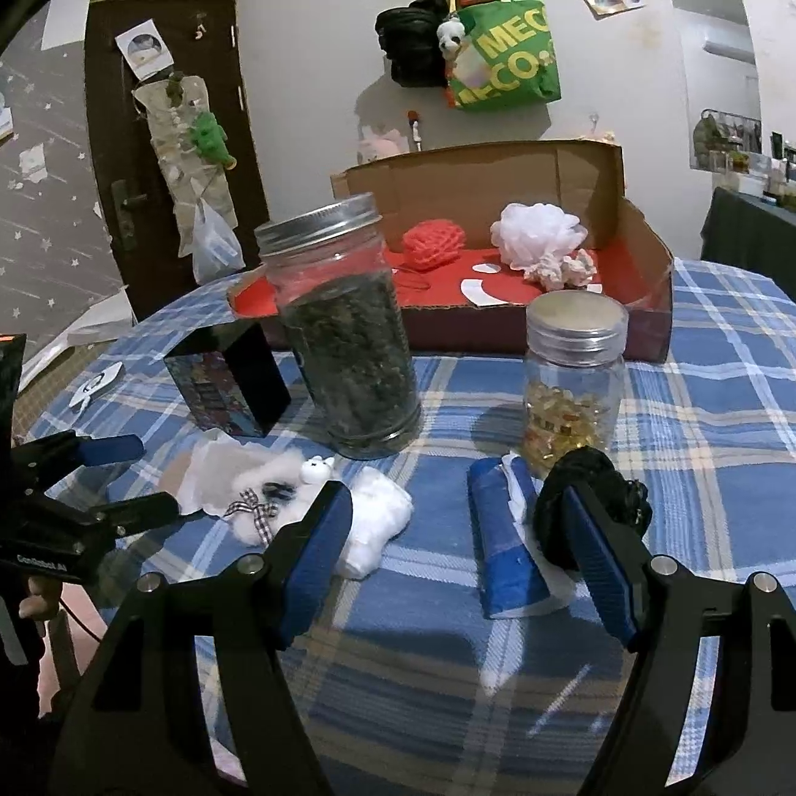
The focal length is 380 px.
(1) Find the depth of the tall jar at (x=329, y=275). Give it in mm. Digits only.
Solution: 141
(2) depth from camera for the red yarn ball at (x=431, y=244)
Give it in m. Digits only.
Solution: 0.396
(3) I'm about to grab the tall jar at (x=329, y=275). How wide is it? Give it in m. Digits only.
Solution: 0.052
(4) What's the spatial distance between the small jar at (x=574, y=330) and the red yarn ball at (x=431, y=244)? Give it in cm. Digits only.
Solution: 31.2
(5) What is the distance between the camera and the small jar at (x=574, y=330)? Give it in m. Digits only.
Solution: 0.126
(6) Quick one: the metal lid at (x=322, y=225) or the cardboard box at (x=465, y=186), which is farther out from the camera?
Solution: cardboard box
